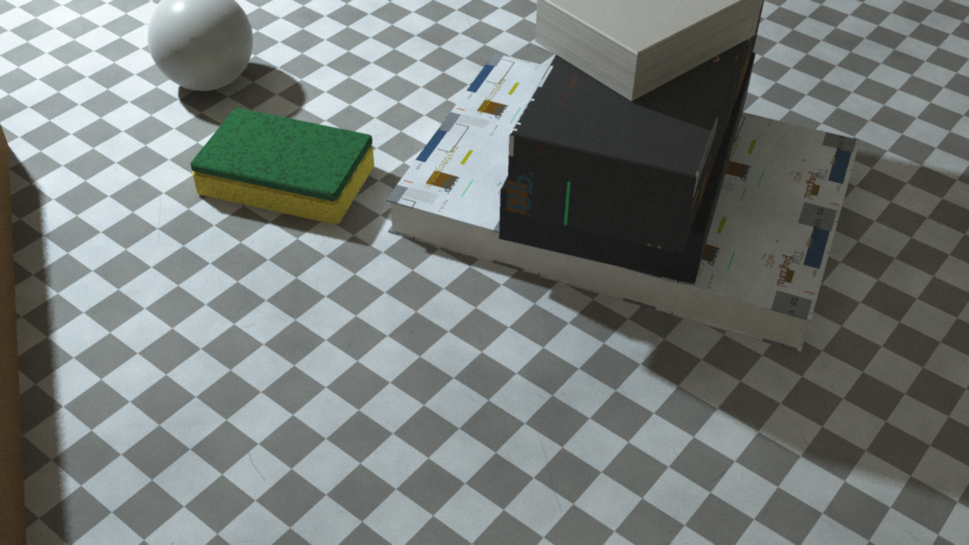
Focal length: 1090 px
### Which of these two is further from the camera: the box located at (623, 150), the ball located at (200, 42)?
the ball

### What distance is the sponge located at (284, 165) from the camera at? (in centimeters)
63.1cm

### I want to know how far the spot at pixel (567, 254) is from the camera. (in centimeters)
57.8cm

### How far is the spot at pixel (905, 296) from me, looking through this camera? (in centimeters)
59.4cm

### Which object, the spot at pixel (272, 207) or the spot at pixel (525, 43), has more distance to the camera?
the spot at pixel (525, 43)

